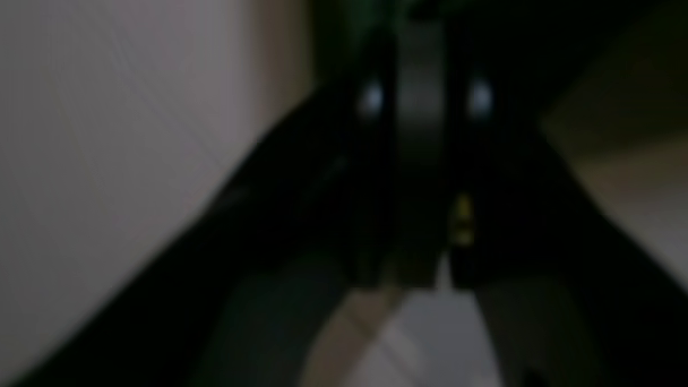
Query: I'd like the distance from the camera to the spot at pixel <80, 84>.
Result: 0.210 m.
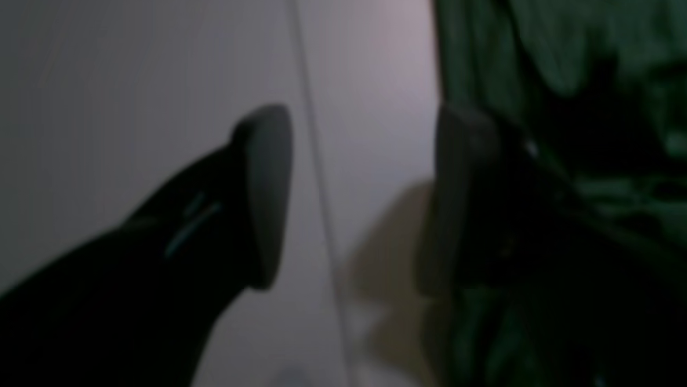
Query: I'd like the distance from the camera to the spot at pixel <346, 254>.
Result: 0.188 m.
